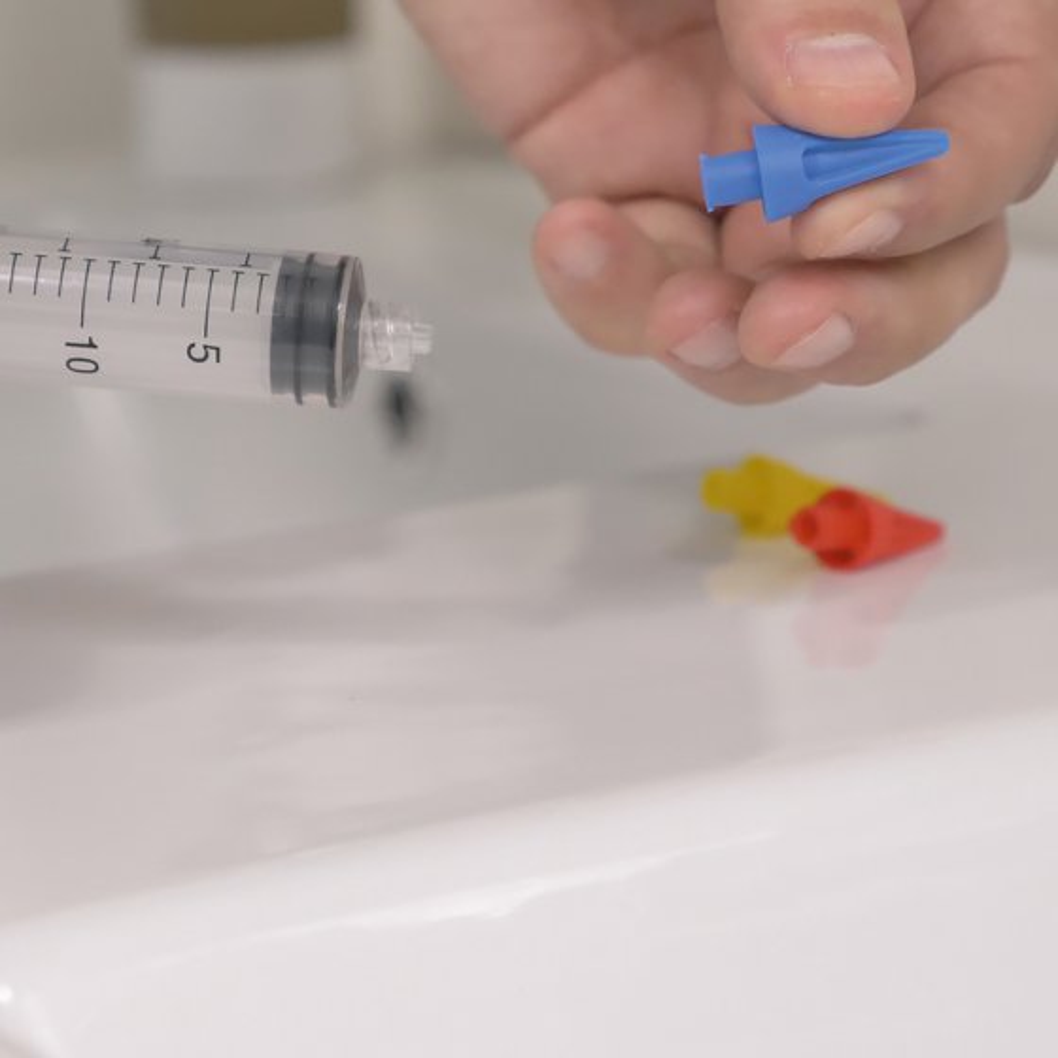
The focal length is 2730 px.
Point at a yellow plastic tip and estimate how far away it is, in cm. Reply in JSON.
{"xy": [762, 494], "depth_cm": 43.6}
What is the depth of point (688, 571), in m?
0.416
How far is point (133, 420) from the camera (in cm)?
57.4
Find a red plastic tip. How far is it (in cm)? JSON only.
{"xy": [860, 531], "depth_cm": 41.1}
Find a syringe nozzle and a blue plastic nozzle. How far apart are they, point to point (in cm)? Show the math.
Syringe nozzle: pixel (393, 337), depth ≈ 38.8 cm
Blue plastic nozzle: pixel (811, 167), depth ≈ 36.5 cm
Gap in the image plane ≈ 6.1 cm
Depth gap = 38.8 - 36.5 = 2.3 cm
Total distance = √(gap in the image plane² + depth gap²) = √(6.1² + 2.3²) = 6.5 cm
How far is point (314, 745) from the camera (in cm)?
36.2
